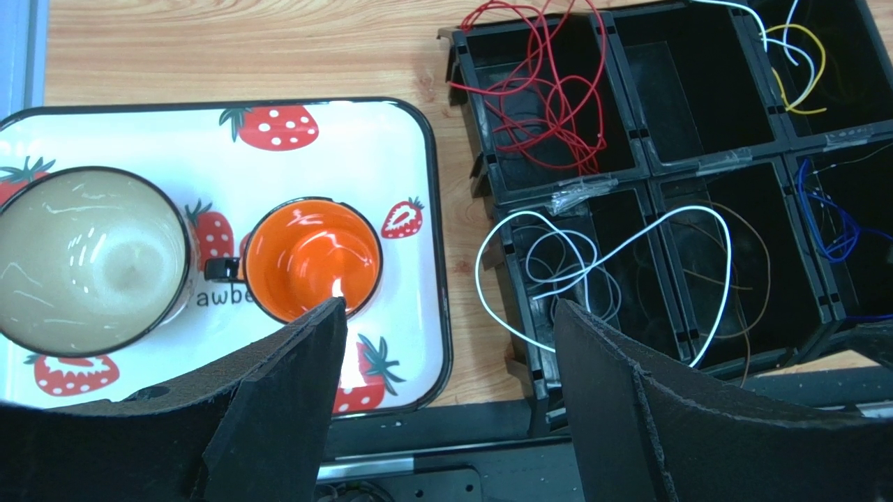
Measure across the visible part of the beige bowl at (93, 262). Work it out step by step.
Actual size ~ 12.7 cm
Edge pixels: (94, 167), (94, 355)
Size in pixels = 355 - 167 = 188 px
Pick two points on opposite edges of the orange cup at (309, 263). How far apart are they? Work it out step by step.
Actual size ~ 8.8 cm
Edge pixels: (258, 304), (366, 220)
Size in pixels = sqrt((366 - 258)**2 + (304 - 220)**2) = 137 px
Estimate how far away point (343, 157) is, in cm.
39.5
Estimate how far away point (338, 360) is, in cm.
13.6
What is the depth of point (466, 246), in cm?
39.9
